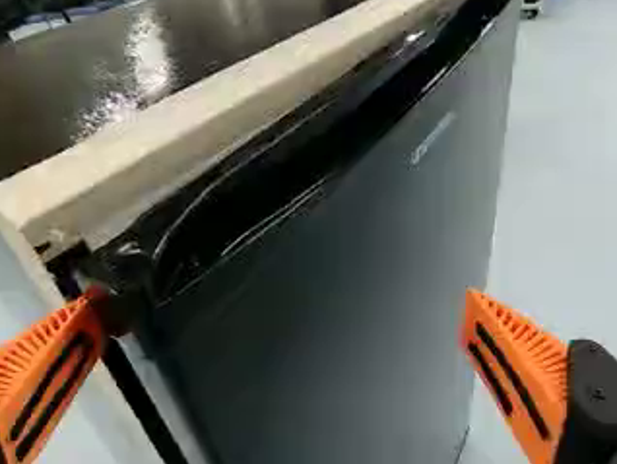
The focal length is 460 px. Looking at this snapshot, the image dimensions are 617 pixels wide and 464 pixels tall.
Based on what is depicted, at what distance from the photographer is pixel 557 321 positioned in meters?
1.106

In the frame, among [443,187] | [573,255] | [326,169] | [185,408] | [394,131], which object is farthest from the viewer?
[573,255]

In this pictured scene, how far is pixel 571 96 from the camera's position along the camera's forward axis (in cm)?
197.4

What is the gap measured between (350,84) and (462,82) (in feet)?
0.449

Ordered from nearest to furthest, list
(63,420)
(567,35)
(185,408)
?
(185,408) → (63,420) → (567,35)

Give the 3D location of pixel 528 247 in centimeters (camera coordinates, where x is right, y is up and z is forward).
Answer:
(59.8, -4.0, 130.5)

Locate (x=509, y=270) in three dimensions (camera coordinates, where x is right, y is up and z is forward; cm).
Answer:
(51.9, -9.9, 124.4)

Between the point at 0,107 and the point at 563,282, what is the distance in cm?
124.8

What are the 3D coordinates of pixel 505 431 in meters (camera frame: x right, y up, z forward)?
(0.367, -0.373, 0.914)

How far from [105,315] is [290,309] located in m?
0.113

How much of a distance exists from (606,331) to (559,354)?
1.109 metres

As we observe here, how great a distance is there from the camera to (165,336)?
0.199 metres

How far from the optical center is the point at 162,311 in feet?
0.634

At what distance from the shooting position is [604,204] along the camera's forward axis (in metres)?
1.405

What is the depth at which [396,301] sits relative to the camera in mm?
399

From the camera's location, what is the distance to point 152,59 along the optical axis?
1.063 ft

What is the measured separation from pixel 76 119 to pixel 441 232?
32.0 centimetres

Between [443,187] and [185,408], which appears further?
[443,187]

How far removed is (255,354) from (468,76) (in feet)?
0.916

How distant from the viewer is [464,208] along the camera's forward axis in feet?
1.567

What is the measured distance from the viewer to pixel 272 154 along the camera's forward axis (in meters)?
0.234

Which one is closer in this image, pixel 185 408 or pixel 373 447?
pixel 185 408

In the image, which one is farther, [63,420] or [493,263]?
[493,263]
